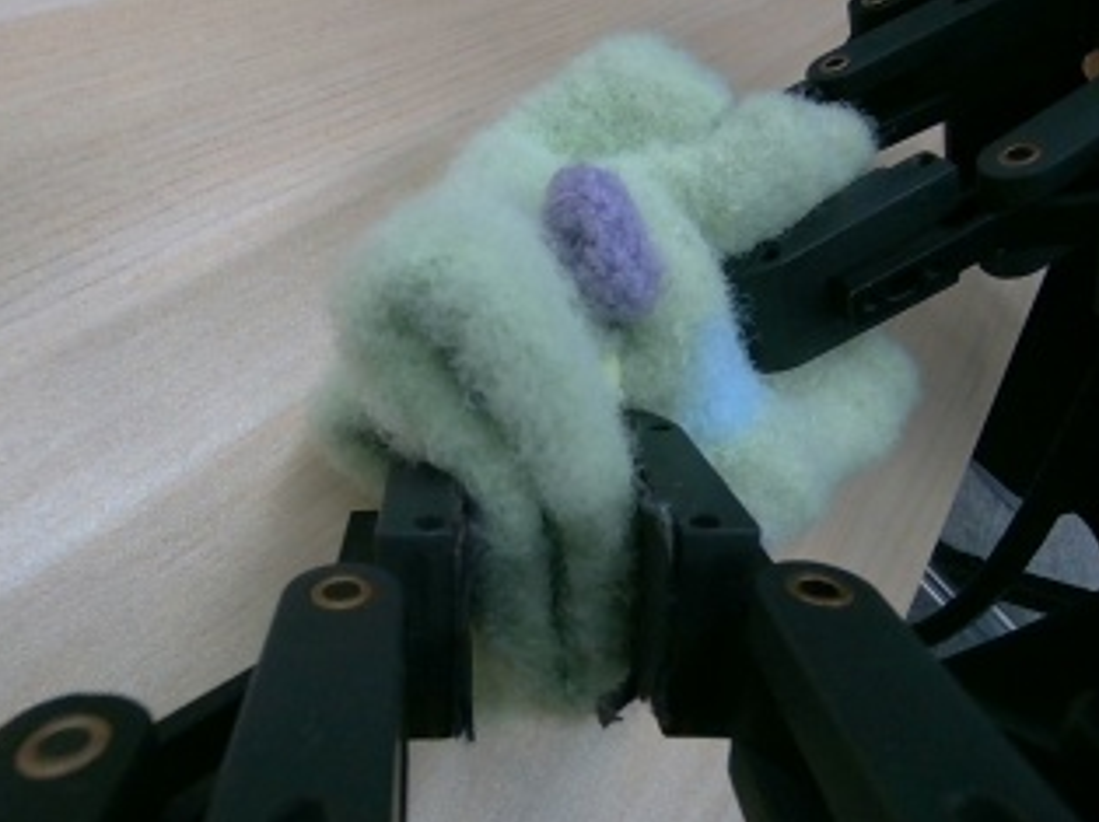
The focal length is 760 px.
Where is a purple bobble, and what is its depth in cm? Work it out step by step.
Position in the image: (593, 222)
Edge pixels: (565, 167), (640, 318)
Size in the image = sqrt((640 - 565)**2 + (318 - 167)**2) = 169 px
Physical size ~ 1.9 cm
Depth = focal length * physical size / size in the image = 760 * 1.9 / 169 = 8.5 cm
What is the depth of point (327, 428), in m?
0.11
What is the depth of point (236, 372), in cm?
11.5
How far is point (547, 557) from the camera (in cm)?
8.3
